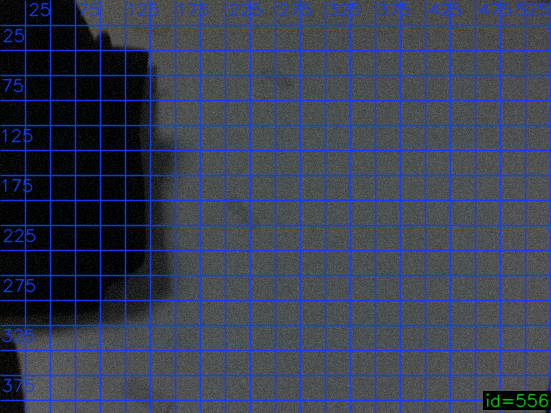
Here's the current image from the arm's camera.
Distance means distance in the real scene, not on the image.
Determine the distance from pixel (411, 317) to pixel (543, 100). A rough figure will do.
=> 0.23 m
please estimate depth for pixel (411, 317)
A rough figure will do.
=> 0.40 m
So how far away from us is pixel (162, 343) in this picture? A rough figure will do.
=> 0.39 m
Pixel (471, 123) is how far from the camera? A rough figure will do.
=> 0.51 m
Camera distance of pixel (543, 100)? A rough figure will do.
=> 0.52 m
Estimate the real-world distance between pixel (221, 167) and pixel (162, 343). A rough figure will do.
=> 0.14 m
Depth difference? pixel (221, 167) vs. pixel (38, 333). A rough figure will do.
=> 0.09 m
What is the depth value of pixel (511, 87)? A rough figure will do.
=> 0.54 m
